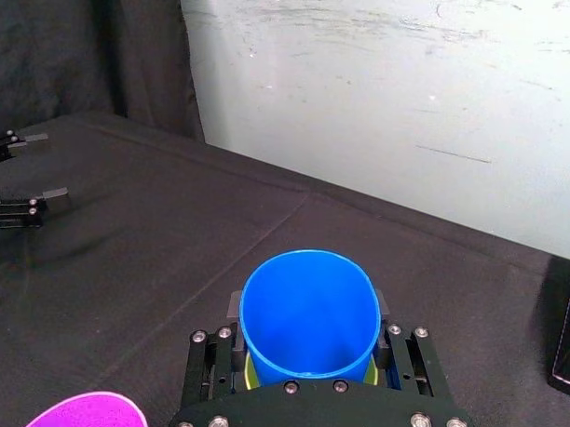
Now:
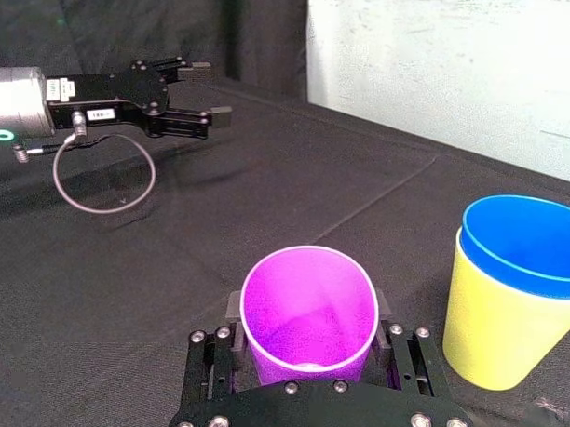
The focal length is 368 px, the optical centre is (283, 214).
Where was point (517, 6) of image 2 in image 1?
[378, 33]
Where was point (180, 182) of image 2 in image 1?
[35, 261]
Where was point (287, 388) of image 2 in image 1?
on the gripper
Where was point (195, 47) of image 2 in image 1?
[71, 85]
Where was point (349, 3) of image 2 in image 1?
[232, 27]
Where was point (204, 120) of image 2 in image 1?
[33, 210]
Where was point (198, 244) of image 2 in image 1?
[42, 343]
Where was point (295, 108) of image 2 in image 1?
[177, 148]
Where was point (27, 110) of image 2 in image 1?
out of view
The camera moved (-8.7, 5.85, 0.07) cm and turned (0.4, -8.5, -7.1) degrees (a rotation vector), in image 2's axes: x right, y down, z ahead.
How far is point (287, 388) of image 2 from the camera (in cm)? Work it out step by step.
Same point in image 1: it moves with the camera, so can't triangulate
Depth ≈ 12.2 cm
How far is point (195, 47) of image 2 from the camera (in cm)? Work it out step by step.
Same point in image 1: (71, 85)
Lens distortion: small
Without the rotation = (71, 85) rotated by (-0.4, 8.5, 7.1) degrees = (154, 76)
Shift in x = 154 − 195 = -41 px
Pixels from centre = 154 − 283 = -129 px
Depth = (focal length × move right − pixels from centre × move ahead) ÷ shift = (368 × (-8.7) − (-129) × 0.07) ÷ (-41) = (-3201.6 − (-9.03)) ÷ (-41) = -3192.57 ÷ (-41) = 77.9 cm
